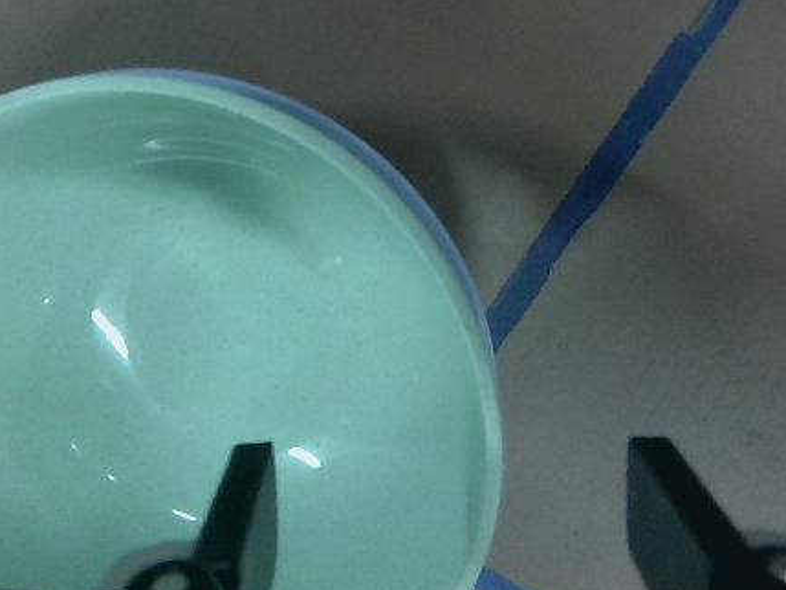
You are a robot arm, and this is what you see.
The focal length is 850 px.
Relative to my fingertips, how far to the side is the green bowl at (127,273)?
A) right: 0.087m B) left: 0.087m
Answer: B) left: 0.087m
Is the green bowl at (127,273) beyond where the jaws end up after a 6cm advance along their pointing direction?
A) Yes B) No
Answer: A) Yes
